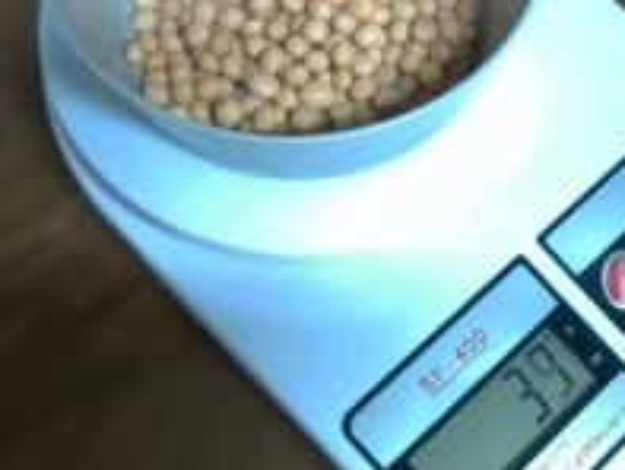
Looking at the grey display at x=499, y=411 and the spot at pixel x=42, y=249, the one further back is the spot at pixel x=42, y=249.
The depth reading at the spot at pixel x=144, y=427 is 285 millimeters.
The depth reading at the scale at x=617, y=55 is 295 millimeters.
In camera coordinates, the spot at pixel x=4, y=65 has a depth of 331 millimeters.
